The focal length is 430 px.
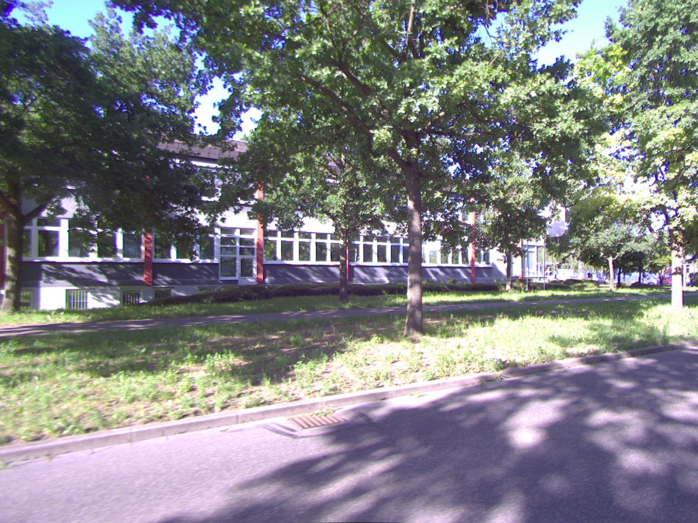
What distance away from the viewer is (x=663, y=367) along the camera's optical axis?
676cm

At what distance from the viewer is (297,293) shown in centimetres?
2040

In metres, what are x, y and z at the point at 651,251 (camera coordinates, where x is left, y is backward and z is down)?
(-24.67, -34.26, -0.78)

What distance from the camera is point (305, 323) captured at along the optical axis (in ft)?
36.4

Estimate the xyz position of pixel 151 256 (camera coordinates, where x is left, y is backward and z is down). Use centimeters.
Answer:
(1034, -2282, -26)

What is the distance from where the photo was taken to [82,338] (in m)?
8.57

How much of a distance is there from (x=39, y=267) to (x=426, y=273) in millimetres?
20923

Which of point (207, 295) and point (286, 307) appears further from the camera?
point (207, 295)

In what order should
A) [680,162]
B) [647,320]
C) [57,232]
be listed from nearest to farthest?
[647,320] < [680,162] < [57,232]

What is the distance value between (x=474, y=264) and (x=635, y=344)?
89.2ft

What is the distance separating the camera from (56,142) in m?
11.1

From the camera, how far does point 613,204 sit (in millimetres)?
14934

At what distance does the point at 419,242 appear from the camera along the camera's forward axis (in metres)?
9.58

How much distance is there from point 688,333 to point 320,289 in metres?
16.7

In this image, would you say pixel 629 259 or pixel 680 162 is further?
pixel 629 259

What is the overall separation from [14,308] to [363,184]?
13.2 meters

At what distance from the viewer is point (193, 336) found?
8.31m

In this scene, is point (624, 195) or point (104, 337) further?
point (624, 195)

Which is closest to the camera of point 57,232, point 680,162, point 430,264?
point 680,162

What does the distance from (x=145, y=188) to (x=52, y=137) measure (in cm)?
262

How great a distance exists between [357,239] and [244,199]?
19316mm

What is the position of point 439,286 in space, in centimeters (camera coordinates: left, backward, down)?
(-569, -2660, 149)

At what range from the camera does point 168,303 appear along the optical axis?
15.8 metres
